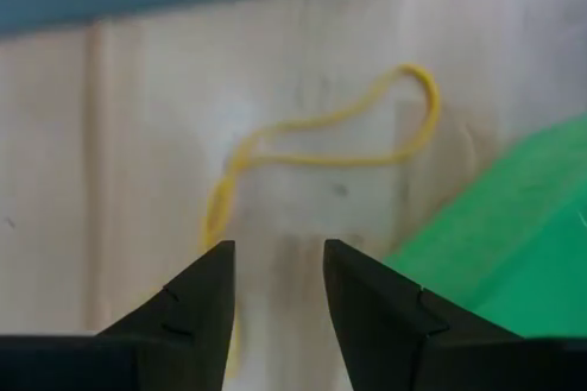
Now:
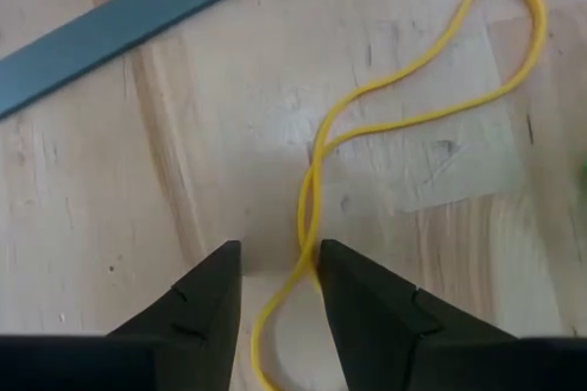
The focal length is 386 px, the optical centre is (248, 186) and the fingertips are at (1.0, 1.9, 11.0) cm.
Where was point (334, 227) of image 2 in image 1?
[234, 233]
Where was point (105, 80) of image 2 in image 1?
[56, 40]
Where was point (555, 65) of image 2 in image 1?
[435, 149]
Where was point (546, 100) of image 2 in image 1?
[422, 174]
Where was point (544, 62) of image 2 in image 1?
[428, 146]
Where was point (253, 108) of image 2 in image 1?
[189, 112]
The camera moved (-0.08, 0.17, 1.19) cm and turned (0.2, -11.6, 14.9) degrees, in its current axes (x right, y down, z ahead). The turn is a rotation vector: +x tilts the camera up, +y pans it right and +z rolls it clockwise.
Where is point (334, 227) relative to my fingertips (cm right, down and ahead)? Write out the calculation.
In image 1: (234, 233)
Lens distortion: small, but there's too little parallax to triangulate reliably
Depth by eye ≈ 11.0 cm
Right of the camera = (x - centre x) × depth / focal length = (334 - 248) × 11.0 / 386 = 2.5 cm
Down from the camera = (y - centre y) × depth / focal length = (227 - 186) × 11.0 / 386 = 1.2 cm
From the fingertips = (right, down, depth) - fingertips = (2.5, 1.2, 11.0) - (1.0, 1.9, 11.0) = (1.5, -0.7, 0.0) cm
Between the fingers? yes
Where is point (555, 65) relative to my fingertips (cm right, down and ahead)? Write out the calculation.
In image 1: (435, 149)
Lens distortion: small, but there's too little parallax to triangulate reliably
Depth by eye ≈ 11.1 cm
Right of the camera ≈ 9.0 cm
Down from the camera ≈ -3.5 cm
From the fingertips = (right, down, depth) - fingertips = (9.0, -3.5, 11.1) - (1.0, 1.9, 11.0) = (8.0, -5.4, 0.1) cm
Between the fingers? no
